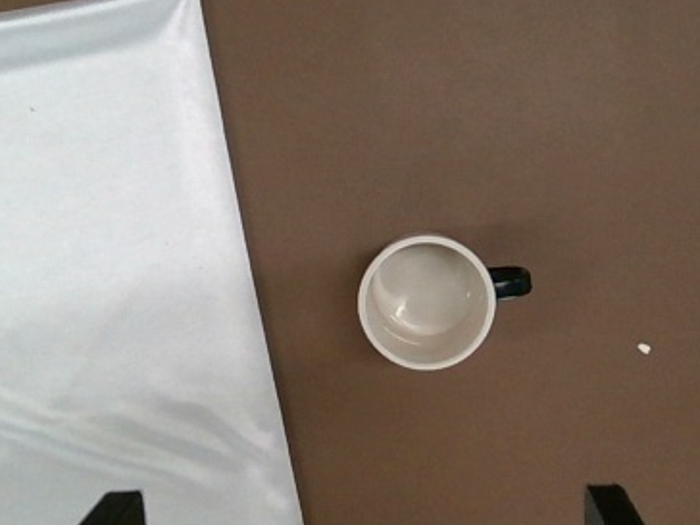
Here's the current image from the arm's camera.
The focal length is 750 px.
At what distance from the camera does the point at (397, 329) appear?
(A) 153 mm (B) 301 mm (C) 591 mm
(C)
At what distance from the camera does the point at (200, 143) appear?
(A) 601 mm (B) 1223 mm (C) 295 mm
(A)
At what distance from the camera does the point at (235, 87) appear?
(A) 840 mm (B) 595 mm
(B)
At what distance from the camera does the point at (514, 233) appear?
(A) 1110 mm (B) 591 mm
(B)
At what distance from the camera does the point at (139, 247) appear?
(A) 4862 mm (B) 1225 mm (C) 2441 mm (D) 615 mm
(D)
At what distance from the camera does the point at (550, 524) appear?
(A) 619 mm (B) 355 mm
(A)
